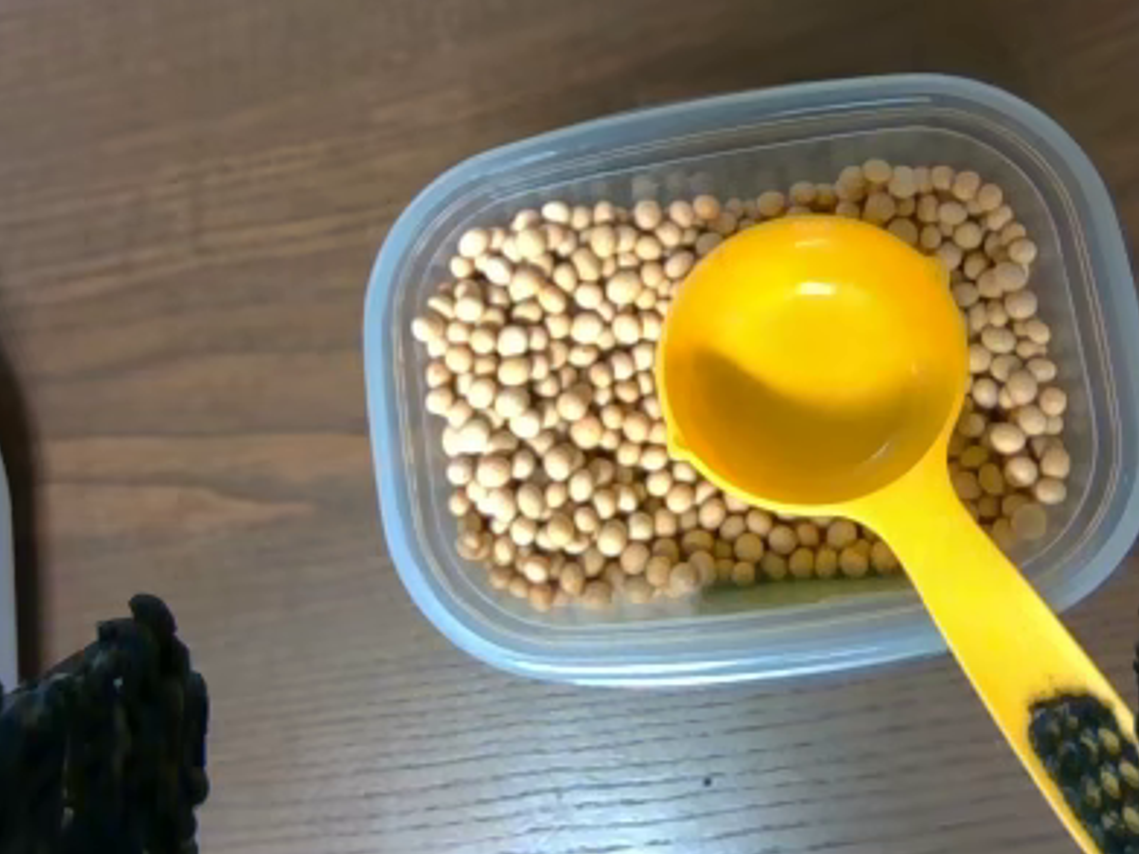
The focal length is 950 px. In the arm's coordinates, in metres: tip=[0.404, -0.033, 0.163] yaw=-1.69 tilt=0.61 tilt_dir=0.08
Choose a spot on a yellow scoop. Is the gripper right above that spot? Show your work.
Yellow scoop: pixel (814, 339)
Where the gripper would land: (709, 574)
Gap right in the image ≈ 0.024 m
Gap up in the image ≈ 0.051 m
Image right, in the arm's axes = (cos(yaw), sin(yaw)) = (cos(-1.69), sin(-1.69)) = (-0.119, -0.993)
Image up, in the arm's axes = (-sin(yaw), cos(yaw)) = (0.993, -0.119)
Move = gap right * image right + gap up * image up = 0.024 * (-0.119, -0.993) + 0.051 * (0.993, -0.119) = (0.048, -0.030) m
Goal = tip + move = (0.404, -0.033) + (0.048, -0.030) = (0.452, -0.063) m
Distance to move = sqrt(0.048^2 + (-0.030)^2) = 0.057 m
Lined up (within 0.02 m)? 0.057 >= 0.02, so no
